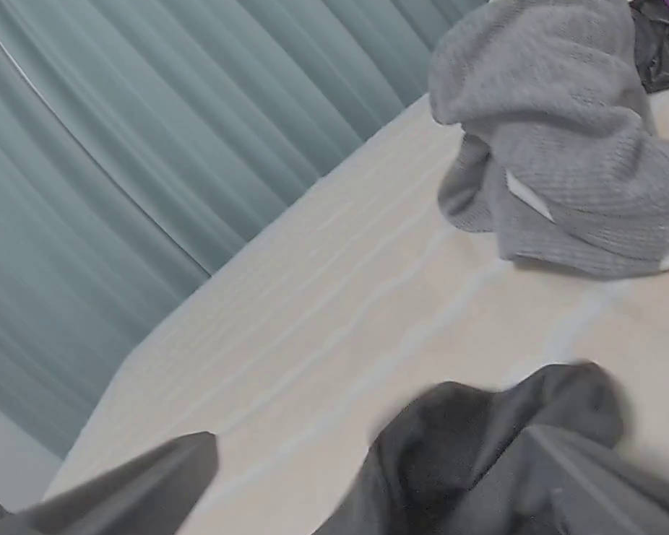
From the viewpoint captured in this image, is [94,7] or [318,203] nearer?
[318,203]

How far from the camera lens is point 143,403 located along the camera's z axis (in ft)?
1.880

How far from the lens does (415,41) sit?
1177 millimetres

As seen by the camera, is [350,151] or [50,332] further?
[50,332]

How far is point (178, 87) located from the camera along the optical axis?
1185 millimetres

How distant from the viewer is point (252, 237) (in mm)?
1406

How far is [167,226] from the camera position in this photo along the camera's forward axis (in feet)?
4.485

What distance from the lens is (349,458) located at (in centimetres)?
18.5

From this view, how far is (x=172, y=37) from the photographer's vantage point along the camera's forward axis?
43.99 inches

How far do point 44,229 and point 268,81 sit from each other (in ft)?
3.584

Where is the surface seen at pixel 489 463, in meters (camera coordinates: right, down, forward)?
(0.049, 0.065, 0.108)

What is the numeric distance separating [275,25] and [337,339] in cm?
123.3

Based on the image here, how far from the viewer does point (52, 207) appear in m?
1.301

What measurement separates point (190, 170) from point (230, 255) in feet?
1.169

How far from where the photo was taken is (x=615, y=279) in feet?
0.466

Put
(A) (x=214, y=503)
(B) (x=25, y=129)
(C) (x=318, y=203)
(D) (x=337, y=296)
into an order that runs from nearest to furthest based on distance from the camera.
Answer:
(A) (x=214, y=503), (D) (x=337, y=296), (C) (x=318, y=203), (B) (x=25, y=129)

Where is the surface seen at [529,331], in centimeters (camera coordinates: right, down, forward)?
(9.1, 3.1, 16.1)

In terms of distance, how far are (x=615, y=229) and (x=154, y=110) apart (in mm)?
1428

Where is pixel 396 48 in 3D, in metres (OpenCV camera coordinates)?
(0.210, -0.769, 1.183)

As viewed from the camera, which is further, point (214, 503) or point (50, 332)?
point (50, 332)

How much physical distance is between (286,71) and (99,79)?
2.278 ft

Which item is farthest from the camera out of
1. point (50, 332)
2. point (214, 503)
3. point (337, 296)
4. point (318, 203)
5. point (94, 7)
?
point (50, 332)

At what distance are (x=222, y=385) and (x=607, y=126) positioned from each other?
393 mm
